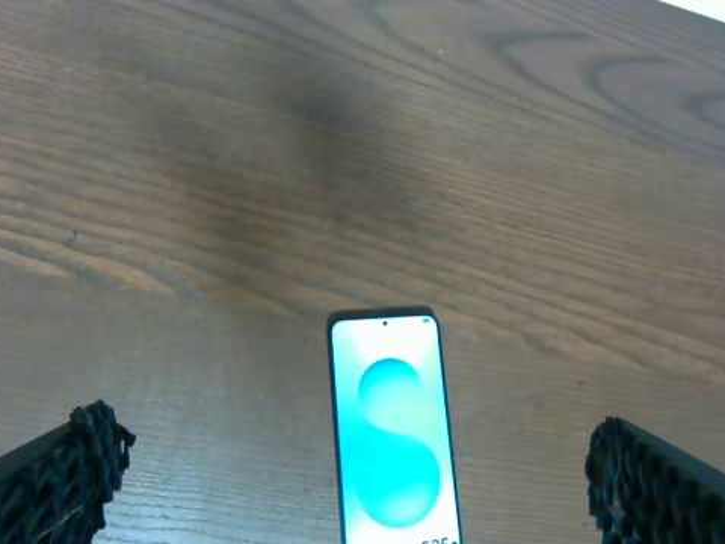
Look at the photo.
How far away does the spot at column 237, row 67 sit from the point where this was shot? Tell me briefly.
0.347 meters from the camera.

Tell me the distance between the camera and the spot at column 3, row 76. Tell me briefly.
0.306 meters or so.

Can you tell how far the spot at column 0, row 38 is from the camera? Tell me briefly.
It's about 0.310 meters away.

Tell me the distance from the viewpoint to the spot at column 163, row 284. Tell me briefly.
The spot at column 163, row 284 sits about 0.302 meters away.

Find the depth of the spot at column 216, row 315. Tell me briefly.
Roughly 0.306 meters.

From where this photo was taken, how far away is the spot at column 570, row 390? Tell me briefly.
Estimated at 0.355 meters.

Distance, the spot at column 237, row 67 to the spot at column 499, row 475? Tell me briefly.
I get 0.335 meters.

